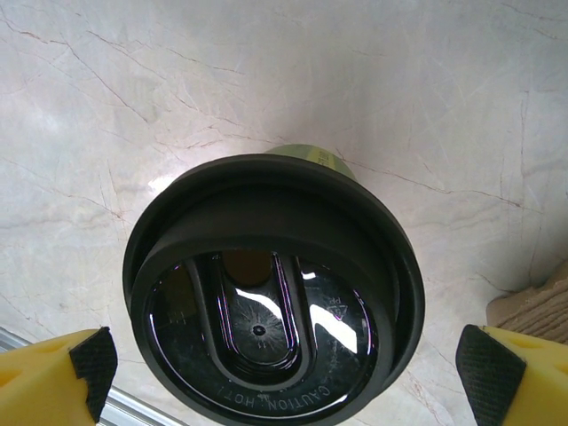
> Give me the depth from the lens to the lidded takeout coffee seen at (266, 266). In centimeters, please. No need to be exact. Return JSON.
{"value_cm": 9}
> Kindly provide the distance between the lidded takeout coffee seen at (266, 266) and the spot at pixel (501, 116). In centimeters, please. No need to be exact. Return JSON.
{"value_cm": 15}
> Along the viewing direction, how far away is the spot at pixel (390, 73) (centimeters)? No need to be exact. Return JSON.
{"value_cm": 17}
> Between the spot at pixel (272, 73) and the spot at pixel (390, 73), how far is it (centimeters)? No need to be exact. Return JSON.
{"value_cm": 6}
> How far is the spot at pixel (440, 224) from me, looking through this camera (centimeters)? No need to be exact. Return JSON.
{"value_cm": 20}
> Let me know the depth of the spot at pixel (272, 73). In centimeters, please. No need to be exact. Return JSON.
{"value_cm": 18}
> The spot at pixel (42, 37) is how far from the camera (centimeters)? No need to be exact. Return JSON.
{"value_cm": 19}
